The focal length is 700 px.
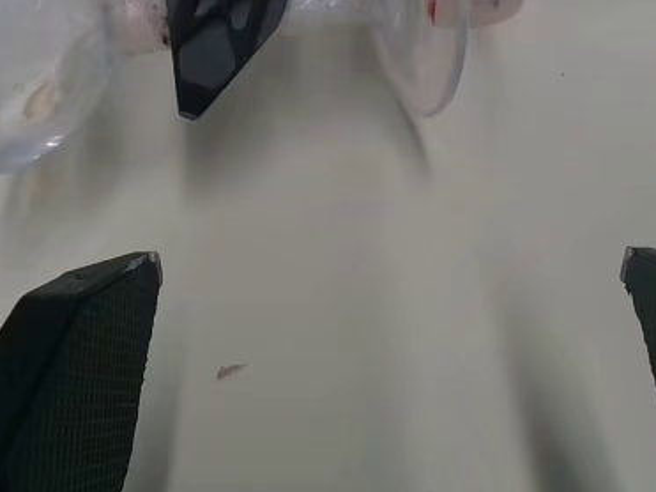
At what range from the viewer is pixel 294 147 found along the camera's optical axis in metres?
0.199

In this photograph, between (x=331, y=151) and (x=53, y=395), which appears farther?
(x=331, y=151)

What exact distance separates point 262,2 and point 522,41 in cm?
10.0

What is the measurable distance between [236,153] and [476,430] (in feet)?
0.342

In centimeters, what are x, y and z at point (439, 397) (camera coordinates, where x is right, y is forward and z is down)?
(2.3, 14.5, 3.1)

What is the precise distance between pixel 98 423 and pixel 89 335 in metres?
0.010

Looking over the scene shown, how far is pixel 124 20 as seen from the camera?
0.172 m

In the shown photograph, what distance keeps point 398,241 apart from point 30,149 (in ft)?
0.321

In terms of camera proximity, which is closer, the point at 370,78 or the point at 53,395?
the point at 53,395

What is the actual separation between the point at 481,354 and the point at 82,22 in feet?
0.398

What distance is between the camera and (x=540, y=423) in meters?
0.139

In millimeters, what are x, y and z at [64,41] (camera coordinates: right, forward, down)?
(-63, 163, -49)

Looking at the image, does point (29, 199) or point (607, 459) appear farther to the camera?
point (29, 199)

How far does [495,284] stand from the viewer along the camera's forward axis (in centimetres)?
16.2

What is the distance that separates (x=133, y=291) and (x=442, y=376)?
7.7 cm

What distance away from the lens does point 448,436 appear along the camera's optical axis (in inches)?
5.48

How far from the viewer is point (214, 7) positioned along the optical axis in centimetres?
15.9

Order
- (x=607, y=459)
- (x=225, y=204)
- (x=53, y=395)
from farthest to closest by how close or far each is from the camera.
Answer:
1. (x=225, y=204)
2. (x=607, y=459)
3. (x=53, y=395)

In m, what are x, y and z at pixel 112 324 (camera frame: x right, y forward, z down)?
(-0.026, 0.086, 0.010)

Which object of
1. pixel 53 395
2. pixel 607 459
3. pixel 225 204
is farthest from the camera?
pixel 225 204

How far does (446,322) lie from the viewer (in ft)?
0.512

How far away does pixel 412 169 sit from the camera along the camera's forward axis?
18.9cm

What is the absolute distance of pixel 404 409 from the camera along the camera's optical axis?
14.4 centimetres
